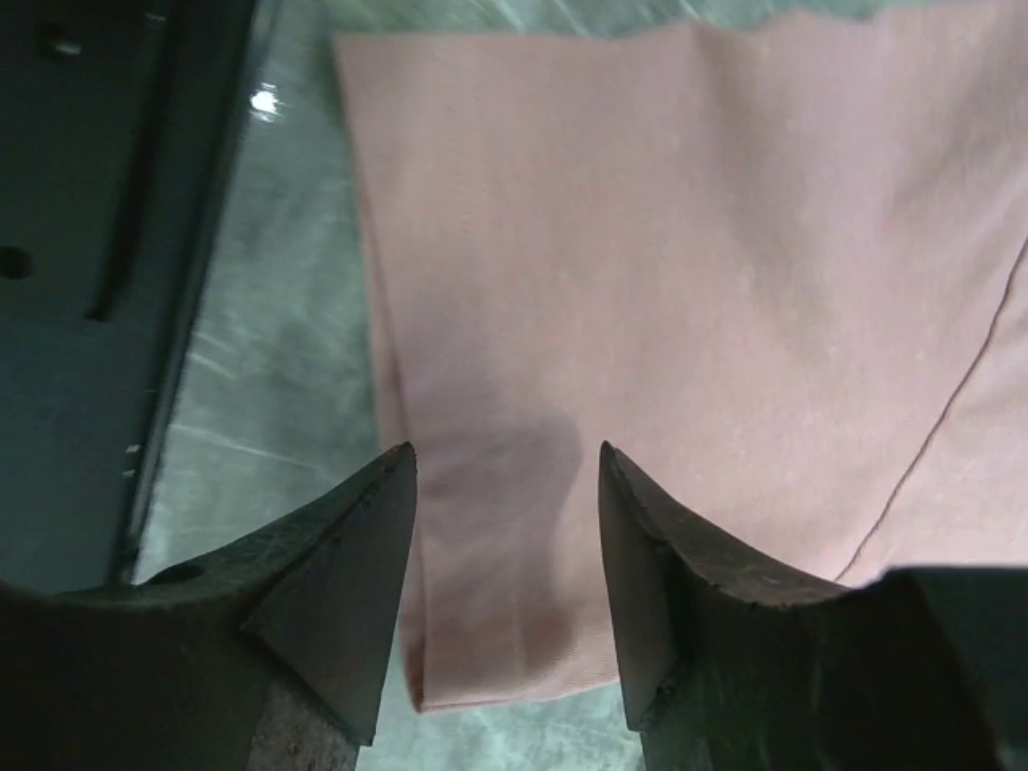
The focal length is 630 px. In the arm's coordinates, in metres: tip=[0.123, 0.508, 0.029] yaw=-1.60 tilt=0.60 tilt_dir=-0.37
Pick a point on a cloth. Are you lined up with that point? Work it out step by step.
Cloth: pixel (723, 252)
Going straight down, the gripper lands at: (495, 439)
Gap right in the picture ≈ 0.059 m
Gap up in the picture ≈ 0.046 m
Picture right, in the arm's axes = (cos(yaw), sin(yaw)) = (cos(-1.60), sin(-1.60)) = (-0.029, -1.000)
Picture up, in the arm's axes = (-sin(yaw), cos(yaw)) = (1.000, -0.029)
Move = gap right × picture right + gap up × picture up = 0.059 × (-0.029, -1.000) + 0.046 × (1.000, -0.029) = (0.044, -0.060) m
Goal = tip + move = (0.123, 0.508) + (0.044, -0.060) = (0.167, 0.448) m
Distance to move = √(0.044² + (-0.060)²) = 0.074 m
Lined up (within 0.02 m)? 0.074 ≥ 0.02, so no
